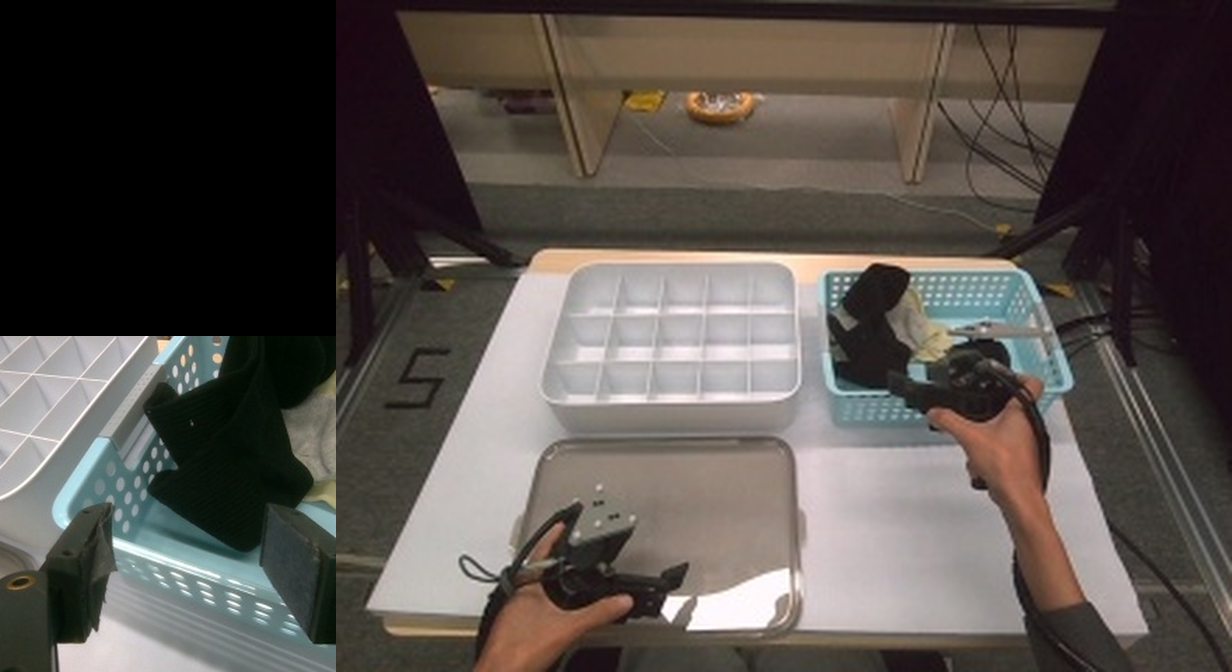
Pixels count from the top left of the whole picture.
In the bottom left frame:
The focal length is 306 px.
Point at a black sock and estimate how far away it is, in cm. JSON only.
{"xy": [241, 454], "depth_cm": 18.6}
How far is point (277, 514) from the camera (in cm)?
9.0
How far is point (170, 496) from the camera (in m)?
0.197
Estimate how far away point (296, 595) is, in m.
0.080
